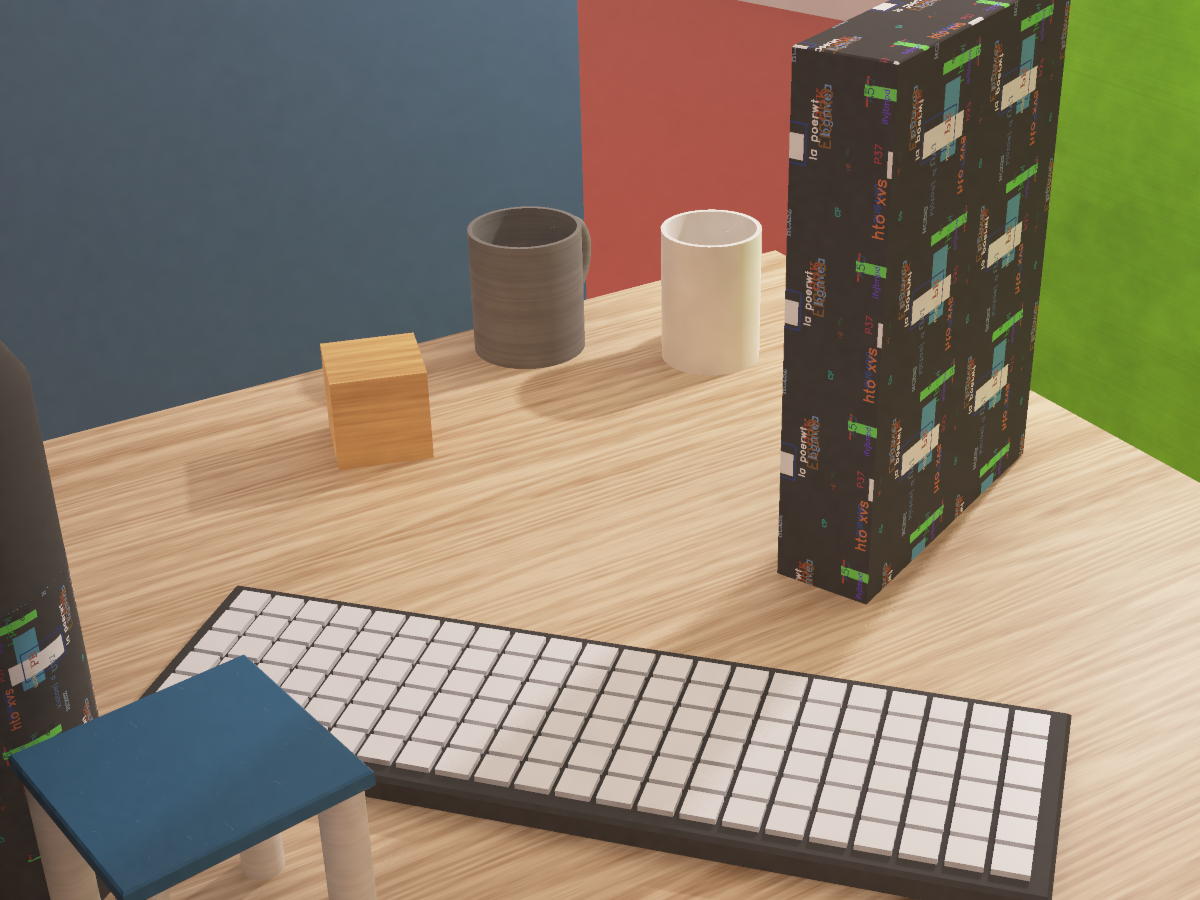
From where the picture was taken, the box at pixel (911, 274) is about 0.86 metres away.
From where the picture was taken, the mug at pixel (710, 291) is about 1.14 metres away.
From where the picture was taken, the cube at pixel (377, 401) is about 1.05 metres away.
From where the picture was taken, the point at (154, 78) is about 1.38 metres away.
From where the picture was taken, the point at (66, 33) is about 1.33 metres away.
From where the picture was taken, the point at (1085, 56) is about 1.39 metres away.
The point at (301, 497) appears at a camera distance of 1.04 metres.
